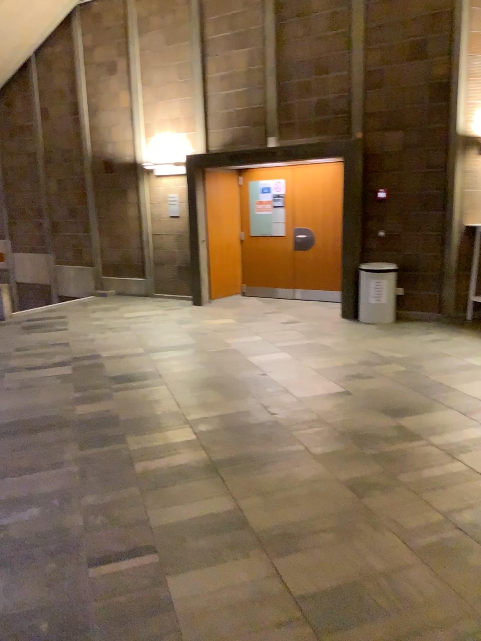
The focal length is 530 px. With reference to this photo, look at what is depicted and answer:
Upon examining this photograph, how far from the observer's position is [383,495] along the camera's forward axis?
9.05ft

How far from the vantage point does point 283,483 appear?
9.57 feet

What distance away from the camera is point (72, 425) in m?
3.76

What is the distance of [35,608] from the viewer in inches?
81.2

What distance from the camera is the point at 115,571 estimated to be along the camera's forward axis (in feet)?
7.39

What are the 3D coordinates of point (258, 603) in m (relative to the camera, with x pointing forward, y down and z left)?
(2.05, 1.12, -0.07)

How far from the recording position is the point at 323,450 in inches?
129

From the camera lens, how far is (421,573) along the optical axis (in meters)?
2.18

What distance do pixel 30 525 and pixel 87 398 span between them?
1719 millimetres

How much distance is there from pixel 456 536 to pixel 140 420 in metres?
2.20

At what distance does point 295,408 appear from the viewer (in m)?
3.97

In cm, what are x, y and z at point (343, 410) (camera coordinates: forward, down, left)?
(390, 71, -76)

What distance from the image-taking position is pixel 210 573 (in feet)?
7.28

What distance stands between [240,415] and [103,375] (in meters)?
1.57

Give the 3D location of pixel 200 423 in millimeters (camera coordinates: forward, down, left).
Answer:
(3744, 772, 275)

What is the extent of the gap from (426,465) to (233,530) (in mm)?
1237

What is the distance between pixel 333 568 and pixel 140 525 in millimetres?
932
